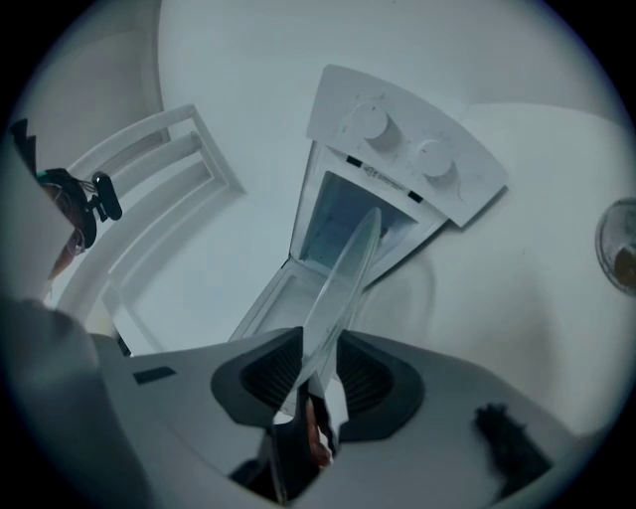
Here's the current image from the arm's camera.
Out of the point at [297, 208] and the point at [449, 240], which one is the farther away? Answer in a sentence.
The point at [297, 208] lies farther out.
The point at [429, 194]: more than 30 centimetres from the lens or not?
no
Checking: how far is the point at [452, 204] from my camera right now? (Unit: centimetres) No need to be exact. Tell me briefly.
Approximately 14 centimetres.
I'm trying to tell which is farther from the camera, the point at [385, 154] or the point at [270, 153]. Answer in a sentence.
The point at [270, 153] sits farther back.
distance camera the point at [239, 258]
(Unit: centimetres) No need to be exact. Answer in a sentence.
The point at [239, 258] sits about 67 centimetres away.
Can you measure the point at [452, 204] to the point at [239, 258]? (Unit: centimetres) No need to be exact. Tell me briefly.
Estimated: 76 centimetres.
